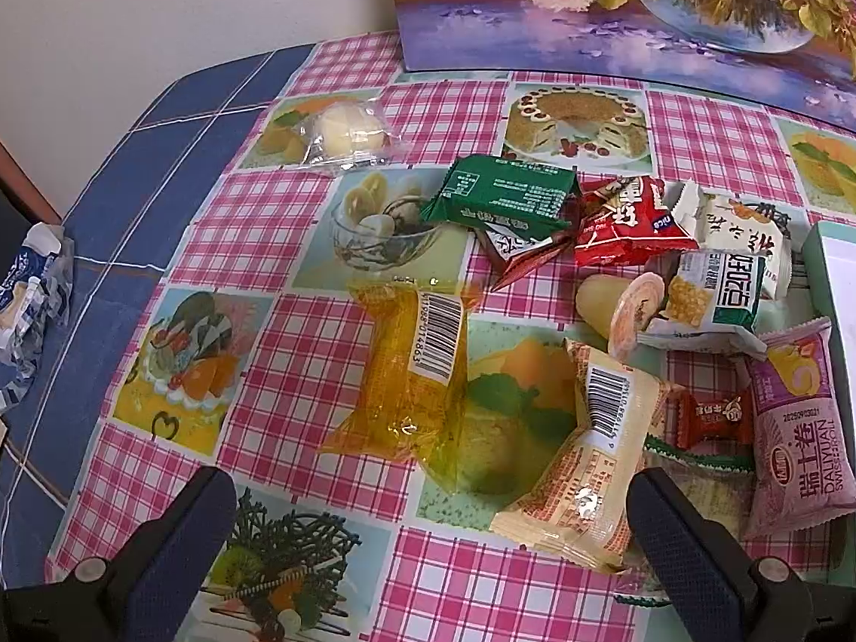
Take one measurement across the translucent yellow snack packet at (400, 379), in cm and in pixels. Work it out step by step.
True size ≈ 8.3 cm
Endpoints: (384, 458), (419, 290)
Size in the image = √((419 - 384)² + (458 - 290)²) = 172 px
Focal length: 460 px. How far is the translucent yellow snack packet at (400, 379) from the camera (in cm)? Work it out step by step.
Distance = focal length · true size / size in the image = 460 · 8.3 / 172 = 22.2 cm
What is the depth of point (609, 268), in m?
0.265
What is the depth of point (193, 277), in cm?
34.1
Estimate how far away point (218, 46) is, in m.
0.545
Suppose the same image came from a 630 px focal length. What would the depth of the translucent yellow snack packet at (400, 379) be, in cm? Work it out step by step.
Distance = focal length · true size / size in the image = 630 · 8.3 / 172 = 30.4 cm
